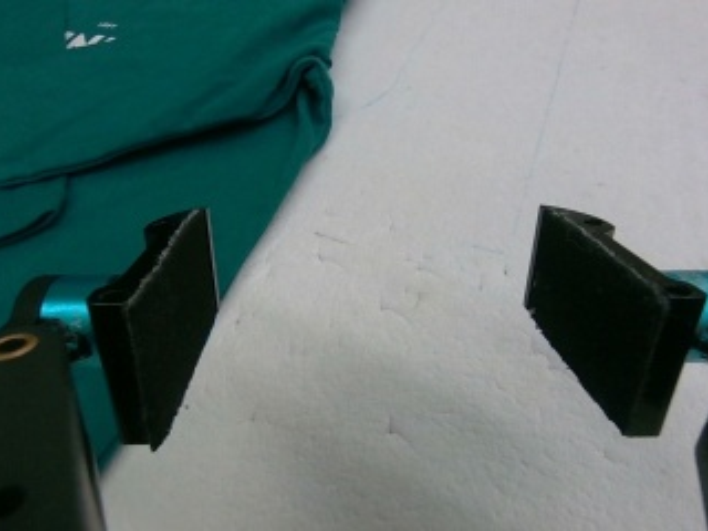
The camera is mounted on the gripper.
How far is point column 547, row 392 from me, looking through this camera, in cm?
It's about 13.2 cm away.
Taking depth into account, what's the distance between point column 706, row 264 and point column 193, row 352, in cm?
Looks like 15.7 cm.
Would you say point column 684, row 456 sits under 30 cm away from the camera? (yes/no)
Yes.
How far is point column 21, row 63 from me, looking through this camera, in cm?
Somewhere near 26.7 cm.
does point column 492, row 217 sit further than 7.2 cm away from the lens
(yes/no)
Yes.
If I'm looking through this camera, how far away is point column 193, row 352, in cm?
Point column 193, row 352 sits about 9.6 cm away.
